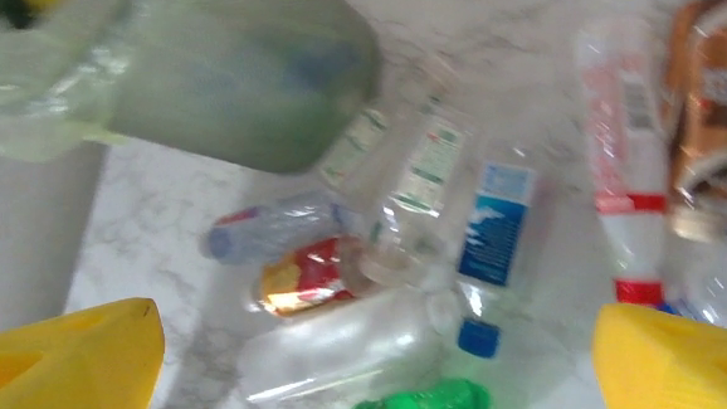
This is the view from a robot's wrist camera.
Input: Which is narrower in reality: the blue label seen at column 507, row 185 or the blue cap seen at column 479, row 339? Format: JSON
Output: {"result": "blue cap"}
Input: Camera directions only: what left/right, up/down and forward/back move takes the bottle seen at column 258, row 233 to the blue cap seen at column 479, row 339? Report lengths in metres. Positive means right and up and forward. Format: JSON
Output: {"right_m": 0.196, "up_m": -0.052, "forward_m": -0.136}
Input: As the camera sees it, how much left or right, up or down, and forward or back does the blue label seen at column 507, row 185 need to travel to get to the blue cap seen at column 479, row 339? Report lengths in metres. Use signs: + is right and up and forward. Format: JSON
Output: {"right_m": -0.022, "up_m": -0.113, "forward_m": -0.008}
